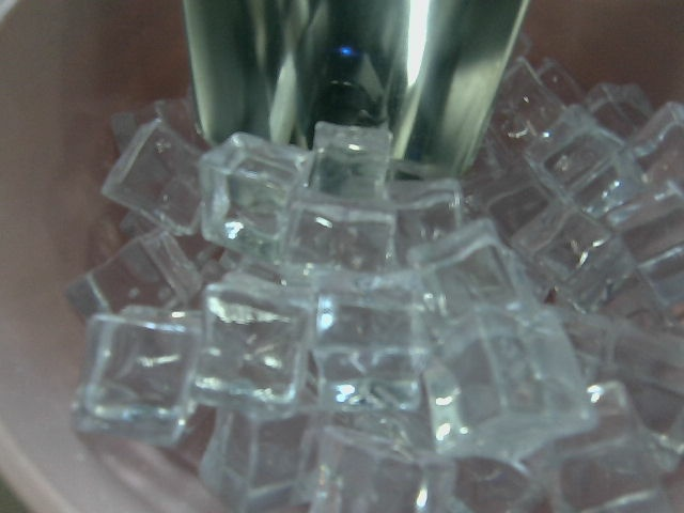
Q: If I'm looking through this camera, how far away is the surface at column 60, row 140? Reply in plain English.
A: 5.4 inches, roughly.
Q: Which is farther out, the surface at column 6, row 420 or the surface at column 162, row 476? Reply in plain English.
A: The surface at column 162, row 476 lies farther out.
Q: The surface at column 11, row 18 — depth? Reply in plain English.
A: 4.4 inches.
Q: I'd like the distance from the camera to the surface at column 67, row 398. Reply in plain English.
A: Approximately 3.9 inches.
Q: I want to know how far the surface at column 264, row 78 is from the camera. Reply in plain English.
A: Estimated at 3.5 inches.
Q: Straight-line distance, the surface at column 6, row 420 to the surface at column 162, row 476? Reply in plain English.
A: ~1.4 inches
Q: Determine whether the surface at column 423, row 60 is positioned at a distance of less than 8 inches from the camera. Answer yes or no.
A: yes
